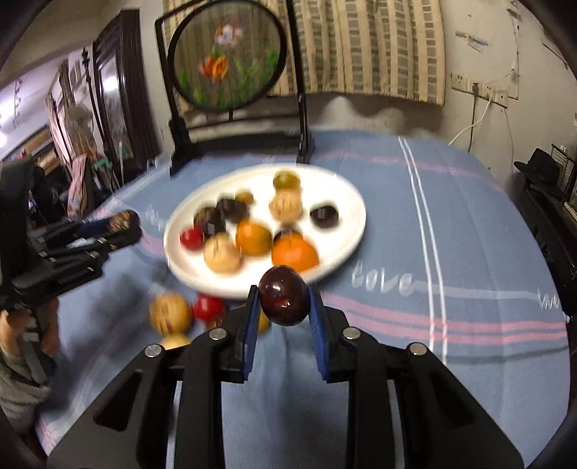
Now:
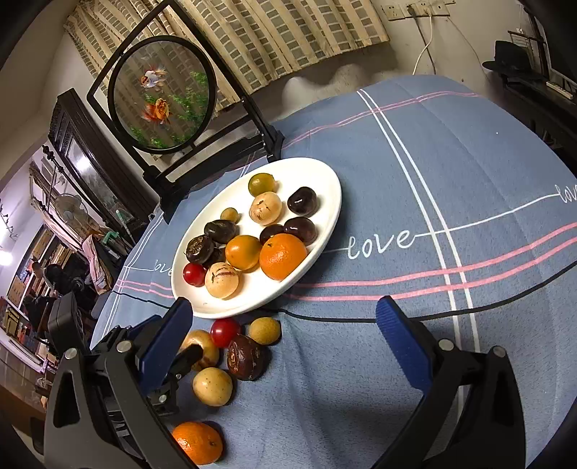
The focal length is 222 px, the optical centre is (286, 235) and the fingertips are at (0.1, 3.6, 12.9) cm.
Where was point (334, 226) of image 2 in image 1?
[352, 249]
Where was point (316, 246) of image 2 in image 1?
[328, 260]
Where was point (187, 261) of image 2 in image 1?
[190, 224]
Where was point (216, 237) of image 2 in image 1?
[226, 213]
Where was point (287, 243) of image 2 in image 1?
[302, 247]
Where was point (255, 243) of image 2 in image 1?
[267, 234]
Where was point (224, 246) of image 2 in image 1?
[230, 223]
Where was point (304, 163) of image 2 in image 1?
[334, 181]
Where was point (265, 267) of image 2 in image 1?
[277, 261]
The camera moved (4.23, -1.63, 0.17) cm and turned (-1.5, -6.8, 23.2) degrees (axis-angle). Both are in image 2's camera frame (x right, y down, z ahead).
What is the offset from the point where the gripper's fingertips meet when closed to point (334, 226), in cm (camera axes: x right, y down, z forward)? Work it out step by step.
Match in image 1: (352, 249)
Lens distortion: small
Without the rotation = (352, 249) rotated by (1.5, 6.8, -23.2) degrees = (380, 210)
Disparity in x = 380 - 334 = 46 px
Pixels from centre = 380 - 286 = 94 px
Depth = (focal length × move right - pixels from centre × move ahead) / disparity = (222 × 4.23 - 94 × 0.17) / 46 = (939.06 - 15.98) / 46 = 923.08 / 46 = 20.1 cm
Right of the camera = (x - centre x) × depth / focal length = (334 - 286) × 20.1 / 222 = 4.3 cm
Down from the camera = (y - centre y) × depth / focal length = (226 - 235) × 20.1 / 222 = -0.8 cm
Offset = (right, down, depth) - fingertips = (4.3, -0.8, 20.1) - (0.1, 3.6, 12.9) = (4.2, -4.4, 7.2) cm
Is that point where the fingertips would close? no
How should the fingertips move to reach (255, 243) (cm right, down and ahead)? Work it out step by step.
Match in image 1: (267, 234)
Lens distortion: small
Without the rotation = (267, 234) rotated by (1.5, 6.8, -23.2) degrees = (293, 231)
Disparity in x = 293 - 255 = 38 px
Pixels from centre = 293 - 286 = 7 px
Depth = (focal length × move right - pixels from centre × move ahead) / disparity = (222 × 4.23 - 7 × 0.17) / 38 = (939.06 - 1.19) / 38 = 937.87 / 38 = 24.7 cm
Right of the camera = (x - centre x) × depth / focal length = (255 - 286) × 24.7 / 222 = -3.4 cm
Down from the camera = (y - centre y) × depth / focal length = (243 - 235) × 24.7 / 222 = 0.9 cm
Offset = (right, down, depth) - fingertips = (-3.4, 0.9, 24.7) - (0.1, 3.6, 12.9) = (-3.5, -2.7, 11.8) cm
Is that point where the fingertips would close? no
